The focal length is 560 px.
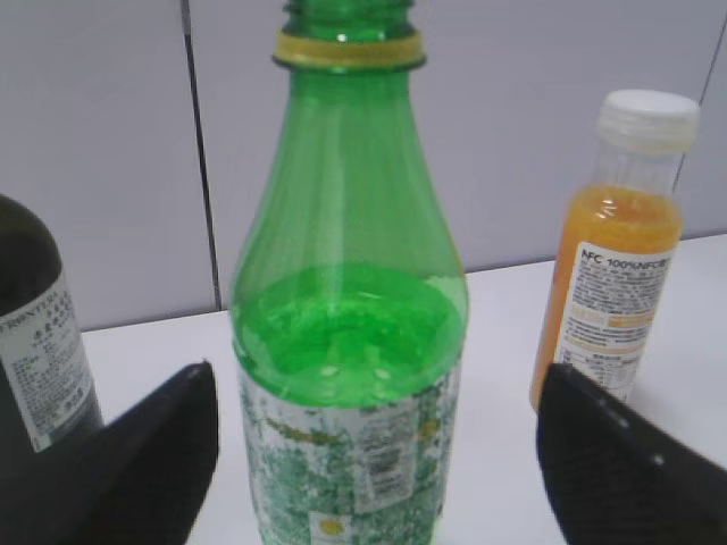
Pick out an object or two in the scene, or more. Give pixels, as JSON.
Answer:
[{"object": "sprite", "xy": [347, 342]}]

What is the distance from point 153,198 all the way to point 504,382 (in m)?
0.245

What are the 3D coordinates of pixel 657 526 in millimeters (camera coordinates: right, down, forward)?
(39, 36, 75)

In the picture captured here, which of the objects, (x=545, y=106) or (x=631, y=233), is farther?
(x=545, y=106)

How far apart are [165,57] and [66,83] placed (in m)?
0.056

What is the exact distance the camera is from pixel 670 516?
0.235 ft

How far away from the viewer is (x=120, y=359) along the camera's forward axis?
1.075ft

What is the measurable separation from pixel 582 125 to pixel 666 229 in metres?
0.215

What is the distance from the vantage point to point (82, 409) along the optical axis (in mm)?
227

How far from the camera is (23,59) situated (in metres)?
0.305

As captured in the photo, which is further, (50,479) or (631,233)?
(631,233)

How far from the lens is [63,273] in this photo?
0.215m

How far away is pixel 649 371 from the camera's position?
34.7 centimetres

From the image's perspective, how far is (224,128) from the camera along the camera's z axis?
35.5cm

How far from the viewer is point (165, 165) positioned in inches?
13.93

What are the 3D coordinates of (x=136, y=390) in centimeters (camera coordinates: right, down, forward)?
(-12.4, 7.2, 30.1)

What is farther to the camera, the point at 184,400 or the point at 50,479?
the point at 184,400

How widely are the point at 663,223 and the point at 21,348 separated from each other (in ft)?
0.867
